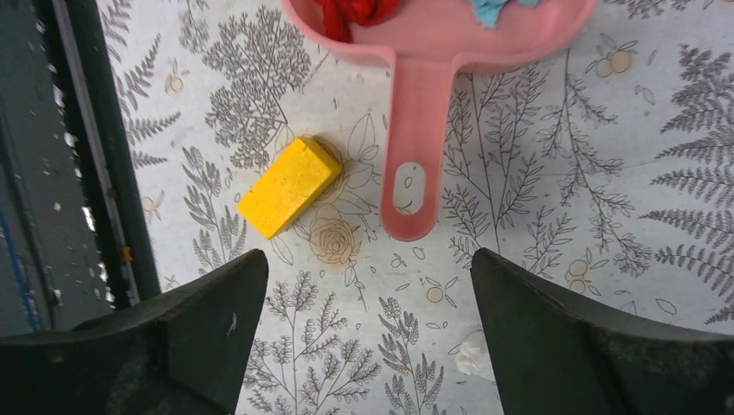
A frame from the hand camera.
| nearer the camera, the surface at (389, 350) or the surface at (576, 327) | surface at (576, 327) |
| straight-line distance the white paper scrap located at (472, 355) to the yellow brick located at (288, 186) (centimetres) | 13 |
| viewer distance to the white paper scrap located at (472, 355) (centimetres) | 20 |
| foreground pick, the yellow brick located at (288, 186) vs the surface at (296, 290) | yellow brick located at (288, 186) |
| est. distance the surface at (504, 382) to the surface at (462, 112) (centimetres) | 13 |
